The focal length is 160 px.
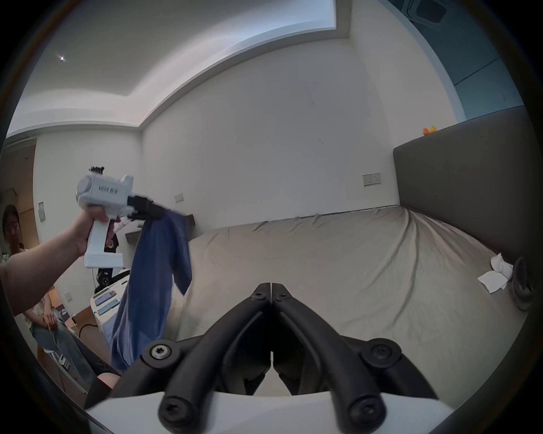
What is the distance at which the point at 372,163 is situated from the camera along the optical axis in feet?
3.878

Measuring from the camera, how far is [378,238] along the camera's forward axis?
26.96 inches

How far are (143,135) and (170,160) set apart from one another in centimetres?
97.7

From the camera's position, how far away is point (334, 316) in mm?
341

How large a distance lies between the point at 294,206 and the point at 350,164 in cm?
64.7

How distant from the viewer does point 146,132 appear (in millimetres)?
1853

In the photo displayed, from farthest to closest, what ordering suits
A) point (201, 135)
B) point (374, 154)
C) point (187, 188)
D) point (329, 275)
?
point (187, 188)
point (201, 135)
point (374, 154)
point (329, 275)

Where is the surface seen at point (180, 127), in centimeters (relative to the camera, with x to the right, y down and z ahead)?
(-117.3, -115.4, 164.7)

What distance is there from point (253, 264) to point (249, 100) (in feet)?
5.056

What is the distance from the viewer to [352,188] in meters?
1.295

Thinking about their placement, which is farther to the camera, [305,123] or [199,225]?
[199,225]

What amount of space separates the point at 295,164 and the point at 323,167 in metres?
0.248

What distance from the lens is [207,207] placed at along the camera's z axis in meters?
1.789

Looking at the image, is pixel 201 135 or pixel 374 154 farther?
pixel 201 135

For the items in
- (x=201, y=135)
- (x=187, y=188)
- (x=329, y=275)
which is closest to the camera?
(x=329, y=275)

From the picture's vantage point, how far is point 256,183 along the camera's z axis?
1543 millimetres

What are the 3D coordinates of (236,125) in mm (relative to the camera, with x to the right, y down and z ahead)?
(-363, -947, 1449)

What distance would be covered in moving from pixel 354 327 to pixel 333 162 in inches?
50.96

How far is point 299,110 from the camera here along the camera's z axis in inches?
49.21

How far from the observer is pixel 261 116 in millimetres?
1360

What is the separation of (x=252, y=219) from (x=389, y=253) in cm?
131.4

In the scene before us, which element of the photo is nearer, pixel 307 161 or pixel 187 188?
pixel 307 161

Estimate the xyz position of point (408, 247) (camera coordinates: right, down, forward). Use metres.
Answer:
(0.583, 0.126, 0.512)
